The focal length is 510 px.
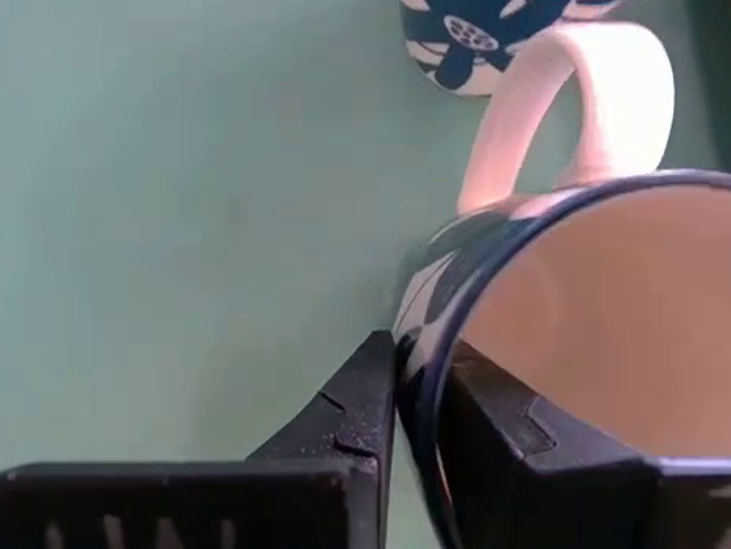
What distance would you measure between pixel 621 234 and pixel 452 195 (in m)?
0.10

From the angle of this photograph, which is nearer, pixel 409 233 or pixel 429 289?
pixel 429 289

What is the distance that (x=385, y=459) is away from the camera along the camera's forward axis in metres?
0.06

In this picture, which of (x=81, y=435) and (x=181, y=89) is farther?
(x=181, y=89)

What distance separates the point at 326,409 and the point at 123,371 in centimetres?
15.5

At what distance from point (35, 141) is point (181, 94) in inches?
2.47

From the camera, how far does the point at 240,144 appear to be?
0.21m

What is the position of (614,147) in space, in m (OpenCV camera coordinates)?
(0.047, -0.024, 0.095)

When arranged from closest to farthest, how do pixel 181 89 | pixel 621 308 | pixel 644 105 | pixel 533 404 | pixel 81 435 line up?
pixel 533 404 < pixel 644 105 < pixel 621 308 < pixel 81 435 < pixel 181 89

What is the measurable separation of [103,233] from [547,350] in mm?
174

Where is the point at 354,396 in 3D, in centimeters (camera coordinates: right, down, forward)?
(-0.2, 1.8, 7.4)

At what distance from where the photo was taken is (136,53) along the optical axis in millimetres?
220

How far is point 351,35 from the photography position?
22.4cm

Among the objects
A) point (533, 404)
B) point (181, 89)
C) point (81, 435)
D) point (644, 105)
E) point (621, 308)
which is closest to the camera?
point (533, 404)

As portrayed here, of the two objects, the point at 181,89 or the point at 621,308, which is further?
the point at 181,89

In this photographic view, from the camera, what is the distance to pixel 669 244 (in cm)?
10.7

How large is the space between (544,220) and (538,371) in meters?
0.07

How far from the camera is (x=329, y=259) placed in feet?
0.68

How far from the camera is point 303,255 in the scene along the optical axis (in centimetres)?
20.6

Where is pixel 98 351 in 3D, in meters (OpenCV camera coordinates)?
(-0.103, 0.030, 0.198)

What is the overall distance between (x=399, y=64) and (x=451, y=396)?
17.8 centimetres

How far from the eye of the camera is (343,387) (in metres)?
0.08

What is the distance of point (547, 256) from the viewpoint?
12.6 centimetres
